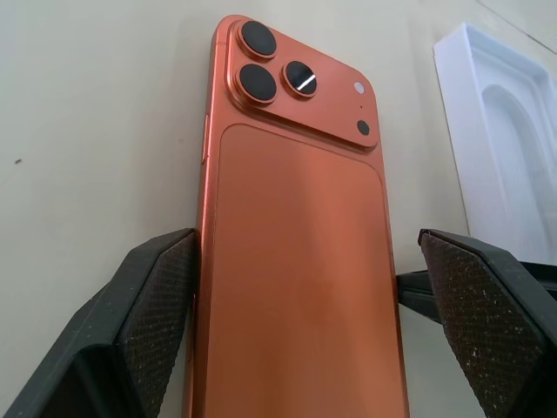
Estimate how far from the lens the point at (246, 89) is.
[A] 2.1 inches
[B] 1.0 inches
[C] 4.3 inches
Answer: [C]
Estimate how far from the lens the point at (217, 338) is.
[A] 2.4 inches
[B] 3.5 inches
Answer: [B]
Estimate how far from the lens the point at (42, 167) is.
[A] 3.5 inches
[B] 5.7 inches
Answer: [A]
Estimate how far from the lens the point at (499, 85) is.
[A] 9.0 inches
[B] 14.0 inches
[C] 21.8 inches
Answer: [A]
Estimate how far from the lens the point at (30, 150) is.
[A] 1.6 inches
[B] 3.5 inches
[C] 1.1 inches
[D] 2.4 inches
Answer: [B]
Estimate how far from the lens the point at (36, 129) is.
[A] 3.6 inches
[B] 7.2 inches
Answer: [A]
